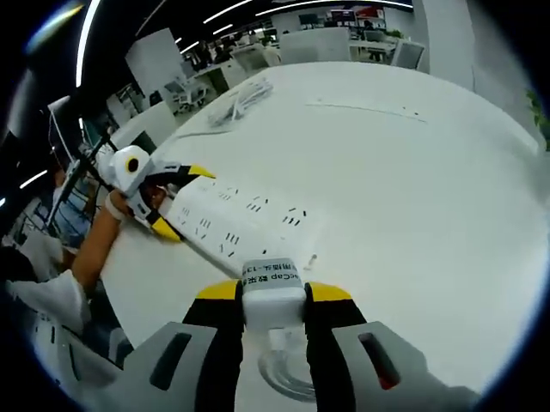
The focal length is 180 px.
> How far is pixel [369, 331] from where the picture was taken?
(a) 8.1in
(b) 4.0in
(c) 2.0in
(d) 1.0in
c
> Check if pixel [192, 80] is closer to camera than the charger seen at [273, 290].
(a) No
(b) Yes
a
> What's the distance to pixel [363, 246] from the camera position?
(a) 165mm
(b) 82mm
a
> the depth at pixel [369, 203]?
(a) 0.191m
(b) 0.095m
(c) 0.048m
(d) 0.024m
a
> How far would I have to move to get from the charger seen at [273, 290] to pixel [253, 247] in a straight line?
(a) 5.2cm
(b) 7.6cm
b
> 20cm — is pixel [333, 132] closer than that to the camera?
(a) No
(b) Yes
a
